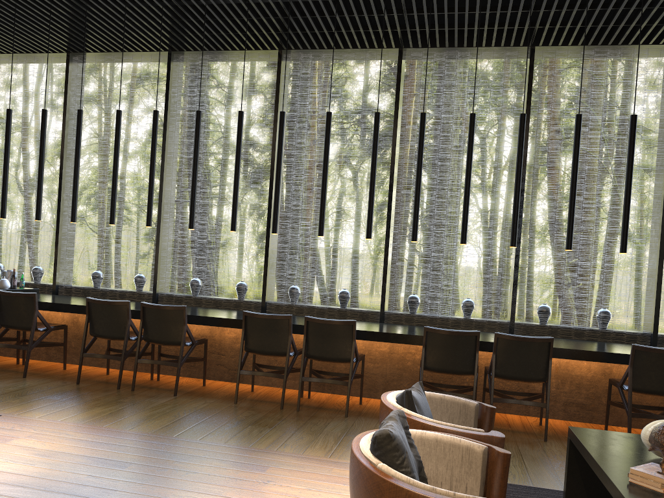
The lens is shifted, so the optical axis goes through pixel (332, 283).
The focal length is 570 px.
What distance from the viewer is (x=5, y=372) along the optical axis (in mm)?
5733

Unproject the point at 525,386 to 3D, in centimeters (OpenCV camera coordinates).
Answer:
(182, 97, 540)

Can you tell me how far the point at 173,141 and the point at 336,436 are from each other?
5.01 metres

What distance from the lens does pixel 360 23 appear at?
6241 mm

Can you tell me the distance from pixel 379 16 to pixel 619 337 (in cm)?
451

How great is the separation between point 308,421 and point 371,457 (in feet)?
9.07

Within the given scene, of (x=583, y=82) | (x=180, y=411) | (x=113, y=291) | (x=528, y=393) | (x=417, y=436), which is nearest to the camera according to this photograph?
(x=417, y=436)

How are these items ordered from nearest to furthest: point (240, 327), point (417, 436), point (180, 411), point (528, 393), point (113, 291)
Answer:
point (417, 436), point (180, 411), point (528, 393), point (240, 327), point (113, 291)

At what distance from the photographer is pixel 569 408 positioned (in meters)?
5.31

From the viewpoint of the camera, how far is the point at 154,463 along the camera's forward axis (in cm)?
345

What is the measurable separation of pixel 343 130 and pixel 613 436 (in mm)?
18474

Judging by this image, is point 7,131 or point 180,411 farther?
point 7,131

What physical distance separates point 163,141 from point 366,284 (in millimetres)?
13156

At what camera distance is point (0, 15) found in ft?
22.1

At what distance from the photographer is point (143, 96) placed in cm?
2181

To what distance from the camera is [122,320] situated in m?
5.44

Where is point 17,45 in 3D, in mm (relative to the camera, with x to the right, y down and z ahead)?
(-4156, -3141, 7577)

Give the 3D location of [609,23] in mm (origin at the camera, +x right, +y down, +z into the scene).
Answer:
(2842, -2659, 5885)

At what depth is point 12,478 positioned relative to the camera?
10.1ft

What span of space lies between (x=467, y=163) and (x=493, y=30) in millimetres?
1864

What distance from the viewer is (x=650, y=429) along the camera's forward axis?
244 centimetres

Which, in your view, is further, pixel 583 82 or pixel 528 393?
pixel 583 82
